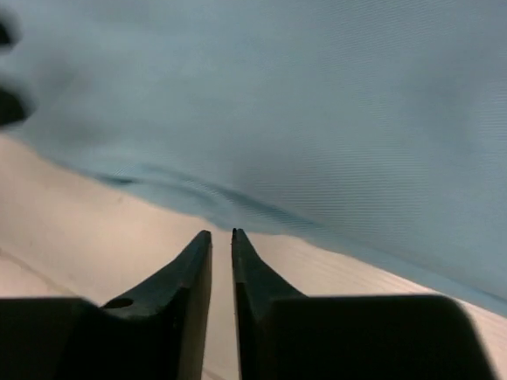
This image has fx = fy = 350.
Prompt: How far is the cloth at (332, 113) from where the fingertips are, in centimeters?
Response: 10.7 cm.

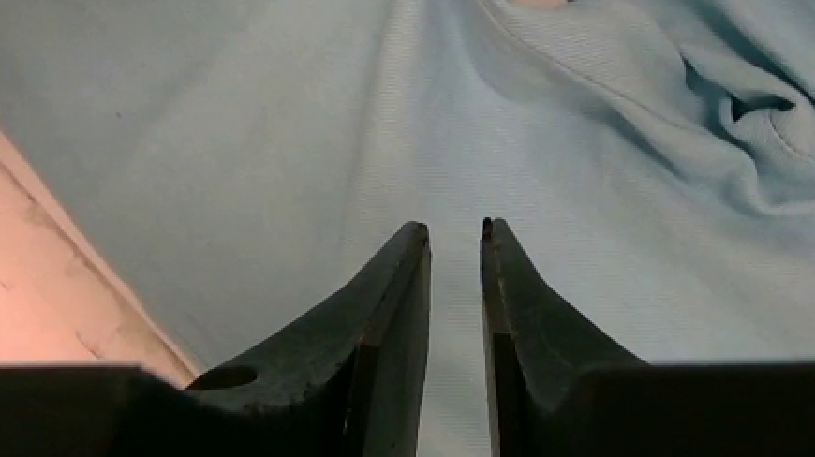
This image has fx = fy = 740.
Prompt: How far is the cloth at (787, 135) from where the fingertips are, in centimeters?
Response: 15.7 cm.

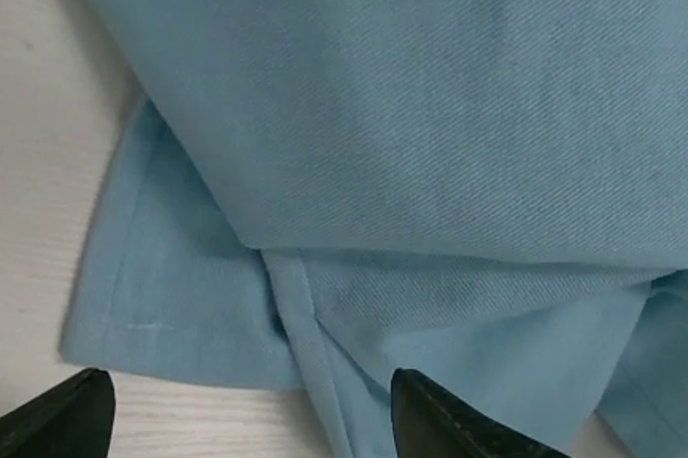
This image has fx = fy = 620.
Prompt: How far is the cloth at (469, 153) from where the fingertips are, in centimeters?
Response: 9.2 cm.

